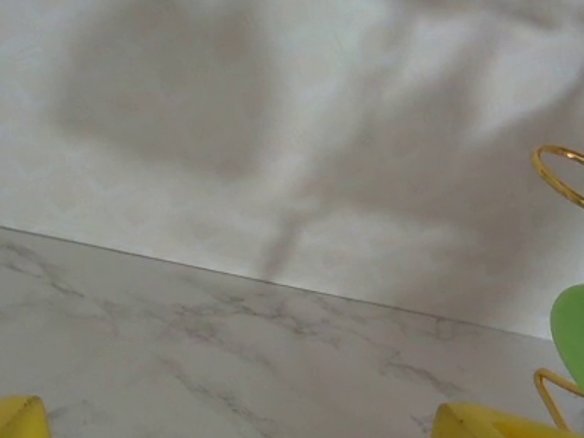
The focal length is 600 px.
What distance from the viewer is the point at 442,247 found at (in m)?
0.576

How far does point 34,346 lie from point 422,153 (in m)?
0.346

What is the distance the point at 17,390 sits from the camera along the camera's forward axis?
411mm

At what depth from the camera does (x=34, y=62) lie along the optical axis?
1.365 ft

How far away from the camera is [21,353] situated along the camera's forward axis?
0.433 metres

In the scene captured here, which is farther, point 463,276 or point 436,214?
point 463,276

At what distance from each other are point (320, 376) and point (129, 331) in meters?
0.173

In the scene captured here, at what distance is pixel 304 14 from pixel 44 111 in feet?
0.681

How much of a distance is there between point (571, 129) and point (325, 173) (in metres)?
0.196

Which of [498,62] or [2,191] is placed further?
[2,191]

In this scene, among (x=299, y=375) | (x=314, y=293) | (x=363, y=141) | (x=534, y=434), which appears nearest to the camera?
(x=534, y=434)

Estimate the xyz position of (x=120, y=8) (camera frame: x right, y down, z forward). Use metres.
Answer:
(-0.115, -0.142, 0.395)

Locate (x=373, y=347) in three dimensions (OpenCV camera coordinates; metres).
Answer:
(0.078, 0.125, 0.580)

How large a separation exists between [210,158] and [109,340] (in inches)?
6.71

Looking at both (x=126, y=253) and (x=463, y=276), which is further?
(x=463, y=276)

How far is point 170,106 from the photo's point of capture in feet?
1.472

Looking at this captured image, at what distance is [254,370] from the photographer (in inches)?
19.93

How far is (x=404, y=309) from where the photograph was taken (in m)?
0.637

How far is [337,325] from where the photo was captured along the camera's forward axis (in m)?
0.584

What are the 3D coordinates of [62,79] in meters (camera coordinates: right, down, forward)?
(-0.168, -0.102, 0.426)

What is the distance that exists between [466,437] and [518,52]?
0.412 m

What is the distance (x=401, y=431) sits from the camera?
518 mm

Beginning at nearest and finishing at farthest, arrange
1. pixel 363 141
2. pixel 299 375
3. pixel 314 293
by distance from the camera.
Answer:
1. pixel 363 141
2. pixel 299 375
3. pixel 314 293
